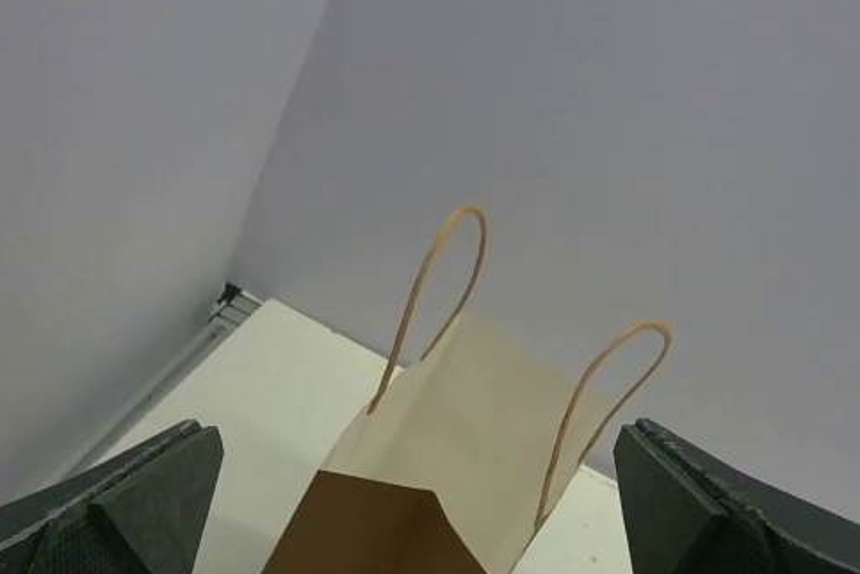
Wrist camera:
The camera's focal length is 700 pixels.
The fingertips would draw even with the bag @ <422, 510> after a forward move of 72 millimeters.
